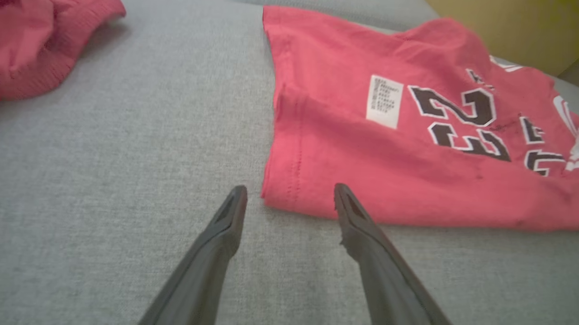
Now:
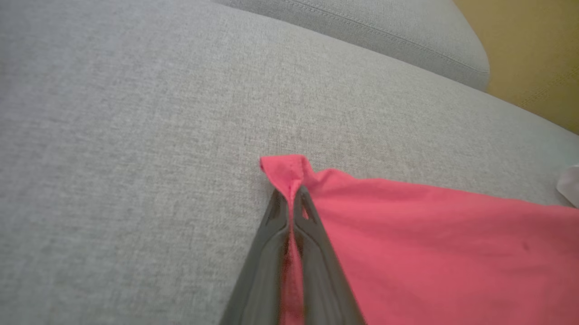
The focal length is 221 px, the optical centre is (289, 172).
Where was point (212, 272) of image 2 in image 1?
[246, 74]
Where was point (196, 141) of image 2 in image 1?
[233, 40]
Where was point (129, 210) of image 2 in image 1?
[209, 57]
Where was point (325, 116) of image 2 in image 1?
hidden
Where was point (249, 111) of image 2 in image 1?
[257, 32]
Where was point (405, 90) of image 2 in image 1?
hidden
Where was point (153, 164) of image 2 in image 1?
[215, 46]
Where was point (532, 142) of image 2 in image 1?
hidden
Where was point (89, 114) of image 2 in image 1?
[184, 32]
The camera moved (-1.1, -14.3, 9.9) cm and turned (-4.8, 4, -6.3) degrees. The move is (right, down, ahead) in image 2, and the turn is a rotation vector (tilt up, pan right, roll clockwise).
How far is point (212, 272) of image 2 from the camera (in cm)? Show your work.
Same point in image 1: (246, 74)
Lens distortion: small
Corrected for the turn = (246, 74) rotated by (4.8, -4, 6.3) degrees = (240, 44)
Disparity in y = 44 - 272 = -228 px
Pixels from centre = 44 - 172 = -128 px
Depth = (focal length × move down - pixels from centre × move ahead) / disparity = (221 × (-14.3) - (-128) × 9.9) / (-228) = (-3160.3 - (-1267.2)) / (-228) = -1893.1 / (-228) = 8.3 cm
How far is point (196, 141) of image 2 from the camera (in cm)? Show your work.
Same point in image 1: (233, 40)
Lens distortion: small
Corrected for the turn = (233, 40) rotated by (4.8, -4, 6.3) degrees = (230, 4)
Disparity in y = 4 - 141 = -137 px
Pixels from centre = 4 - 172 = -168 px
Depth = (focal length × move down - pixels from centre × move ahead) / disparity = (221 × (-14.3) - (-168) × 9.9) / (-137) = (-3160.3 - (-1663.2)) / (-137) = -1497.1 / (-137) = 10.9 cm
